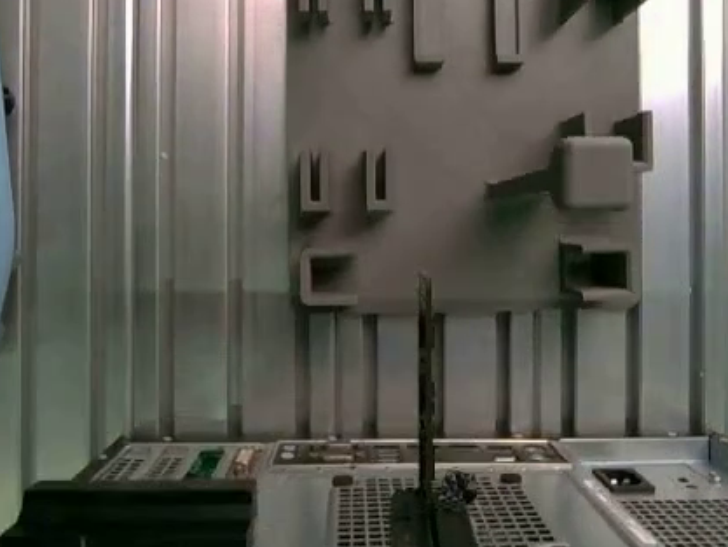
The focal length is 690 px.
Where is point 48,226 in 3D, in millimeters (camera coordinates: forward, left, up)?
(405, 184, 28)

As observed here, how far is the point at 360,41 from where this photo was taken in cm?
39.6

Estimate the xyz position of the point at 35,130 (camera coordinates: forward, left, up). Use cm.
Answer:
(40.2, 19.1, 8.4)

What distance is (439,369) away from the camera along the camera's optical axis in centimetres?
41.4

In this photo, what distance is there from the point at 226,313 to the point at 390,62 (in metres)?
0.175

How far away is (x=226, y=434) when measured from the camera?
1.357ft

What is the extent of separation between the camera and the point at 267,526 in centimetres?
29.1

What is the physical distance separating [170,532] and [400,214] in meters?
0.211

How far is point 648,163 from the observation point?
0.364 metres

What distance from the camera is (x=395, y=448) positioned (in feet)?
1.285

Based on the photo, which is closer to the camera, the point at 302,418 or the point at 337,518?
the point at 337,518

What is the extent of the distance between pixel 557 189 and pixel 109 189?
0.262 metres

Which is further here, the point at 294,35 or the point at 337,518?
the point at 294,35

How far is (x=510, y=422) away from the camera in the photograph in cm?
41.8

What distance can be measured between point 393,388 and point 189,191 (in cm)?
16.7

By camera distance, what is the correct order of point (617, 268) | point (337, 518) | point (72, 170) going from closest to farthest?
point (337, 518) → point (617, 268) → point (72, 170)

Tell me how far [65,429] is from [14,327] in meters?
0.066

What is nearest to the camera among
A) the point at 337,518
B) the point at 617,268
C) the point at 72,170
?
the point at 337,518

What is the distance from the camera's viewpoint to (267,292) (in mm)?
410

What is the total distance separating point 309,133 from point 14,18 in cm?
18.4

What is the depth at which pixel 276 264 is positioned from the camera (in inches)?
16.07

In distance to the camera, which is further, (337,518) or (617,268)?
(617,268)

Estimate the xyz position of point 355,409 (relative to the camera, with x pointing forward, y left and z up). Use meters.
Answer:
(0.415, 0.005, -0.080)
